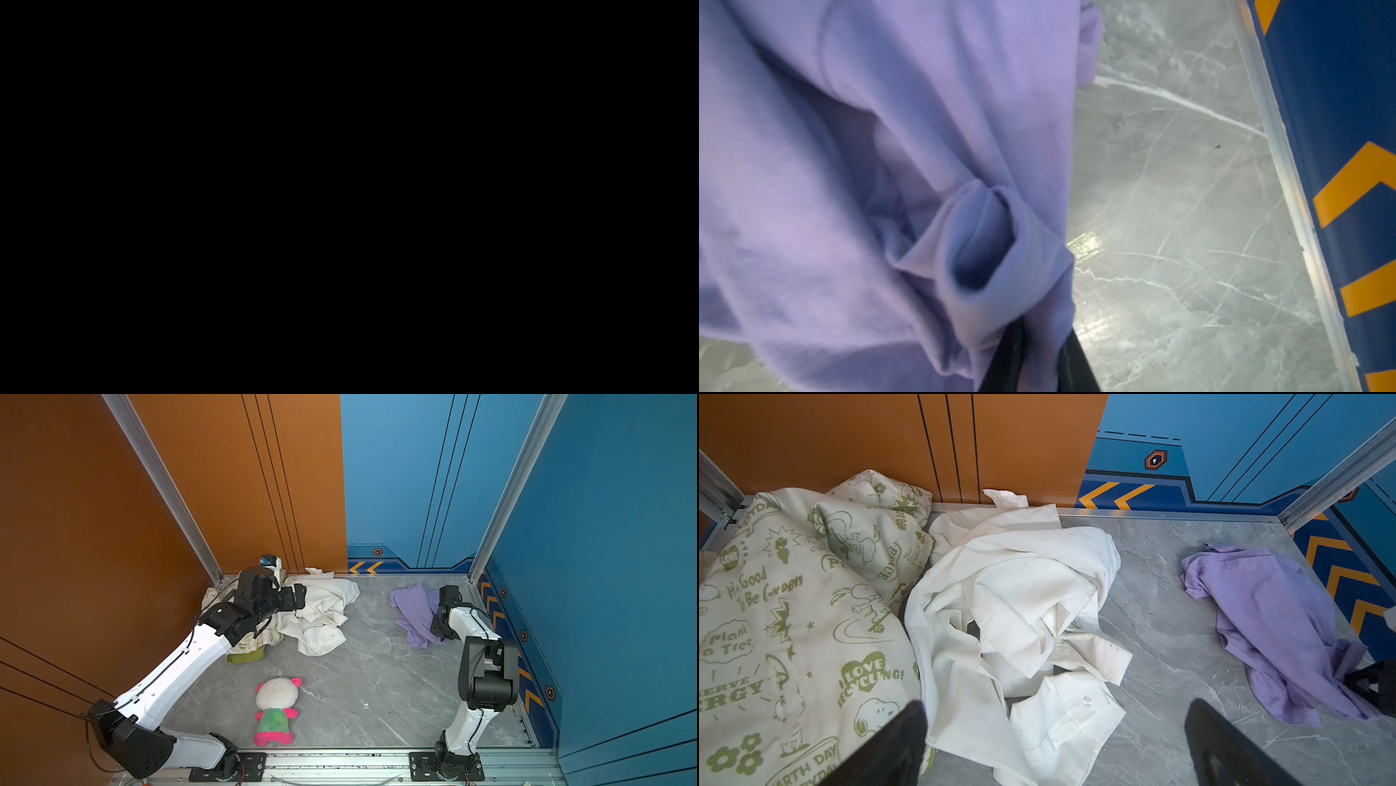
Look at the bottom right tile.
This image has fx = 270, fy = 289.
* **the white shirt at column 1017, row 597 lateral position vs fingertips:** Left: 54mm
* **the white shirt at column 1017, row 597 approach depth from the gripper tips:** 235mm
